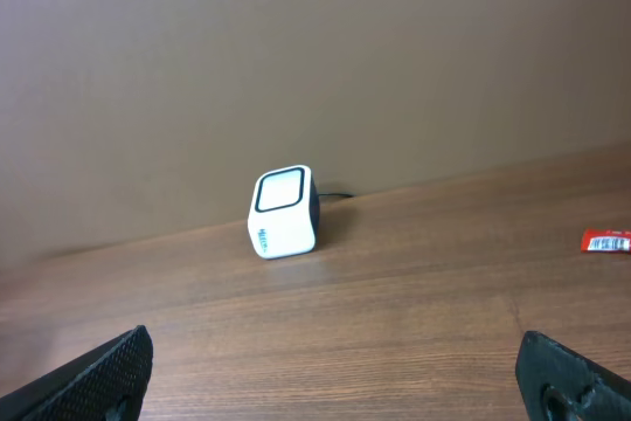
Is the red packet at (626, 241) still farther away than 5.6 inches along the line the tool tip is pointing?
yes

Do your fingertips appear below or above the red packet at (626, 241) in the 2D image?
The fingertips appear below the red packet at (626, 241) in the 2D image.

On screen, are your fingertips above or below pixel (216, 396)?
In the picture, the fingertips are above pixel (216, 396).

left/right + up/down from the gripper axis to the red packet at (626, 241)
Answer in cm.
Move 27.8 centimetres right and 10.5 centimetres down.

